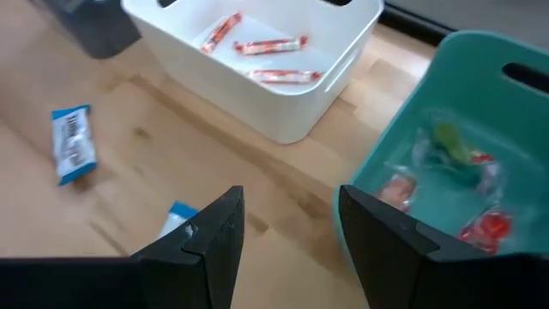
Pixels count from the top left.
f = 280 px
- Keeping the teal bin at x=446, y=102 where it is, which way must the white bin at x=256, y=94 be moved to reach it, right or left?
- Right
- Would the gripper's fingertips stop short of the white bin at x=256, y=94 on a forward move of 5 cm? (Y/N)
- Y
